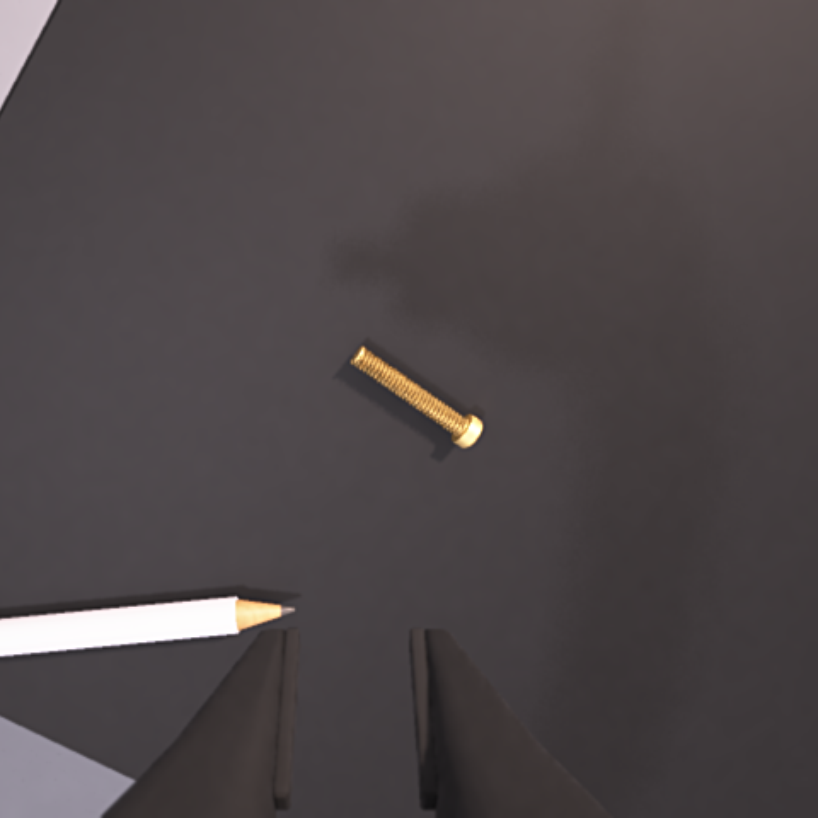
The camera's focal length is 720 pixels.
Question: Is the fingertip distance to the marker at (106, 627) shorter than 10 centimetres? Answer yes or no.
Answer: no

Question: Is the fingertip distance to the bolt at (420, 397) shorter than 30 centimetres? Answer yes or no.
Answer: yes

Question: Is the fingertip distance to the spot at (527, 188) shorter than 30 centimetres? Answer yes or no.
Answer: yes

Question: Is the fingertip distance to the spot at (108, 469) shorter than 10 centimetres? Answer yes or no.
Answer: no

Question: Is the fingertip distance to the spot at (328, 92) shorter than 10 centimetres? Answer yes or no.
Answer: no

